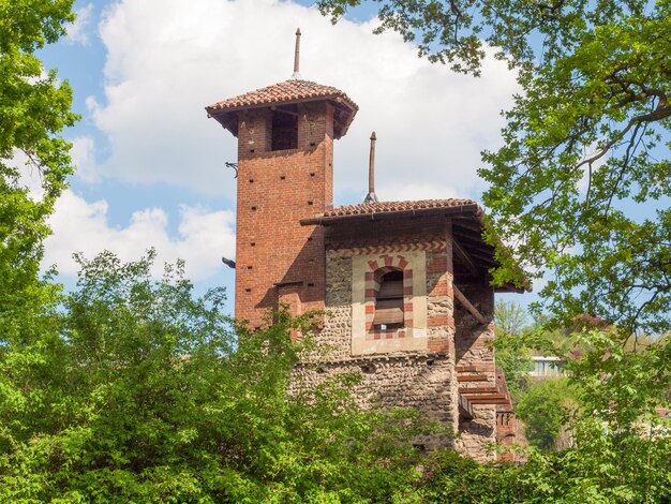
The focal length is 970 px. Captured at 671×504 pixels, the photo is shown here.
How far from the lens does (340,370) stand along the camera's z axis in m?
19.3

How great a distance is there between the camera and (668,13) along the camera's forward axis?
11.9 metres

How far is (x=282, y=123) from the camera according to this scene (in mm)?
22188

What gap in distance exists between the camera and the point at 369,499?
512 inches

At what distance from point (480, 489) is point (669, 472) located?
367 centimetres

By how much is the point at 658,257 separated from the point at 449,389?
611 cm

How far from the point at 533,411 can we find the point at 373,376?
7.12 metres

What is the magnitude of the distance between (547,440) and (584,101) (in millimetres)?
37825

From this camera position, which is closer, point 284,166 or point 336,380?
point 336,380

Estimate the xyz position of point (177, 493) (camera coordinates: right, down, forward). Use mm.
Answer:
(-1839, 2811, 11242)

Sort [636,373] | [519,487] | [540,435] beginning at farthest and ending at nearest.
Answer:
1. [540,435]
2. [519,487]
3. [636,373]

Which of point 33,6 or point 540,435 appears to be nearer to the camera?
point 33,6

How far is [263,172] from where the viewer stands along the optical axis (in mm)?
21109

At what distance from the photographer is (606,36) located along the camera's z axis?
11719 mm

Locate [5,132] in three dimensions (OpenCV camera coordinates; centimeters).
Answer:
(-487, -177, 1428)

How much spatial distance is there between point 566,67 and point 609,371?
3.76 m

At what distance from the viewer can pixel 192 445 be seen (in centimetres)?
1223

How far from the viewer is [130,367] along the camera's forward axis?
12219 millimetres

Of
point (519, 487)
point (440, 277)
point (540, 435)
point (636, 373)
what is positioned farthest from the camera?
point (540, 435)

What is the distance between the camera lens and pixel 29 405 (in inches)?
464

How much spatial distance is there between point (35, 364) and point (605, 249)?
7684 millimetres

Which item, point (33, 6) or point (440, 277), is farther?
point (440, 277)

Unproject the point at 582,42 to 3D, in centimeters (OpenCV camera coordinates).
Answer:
(304, -258, 1191)
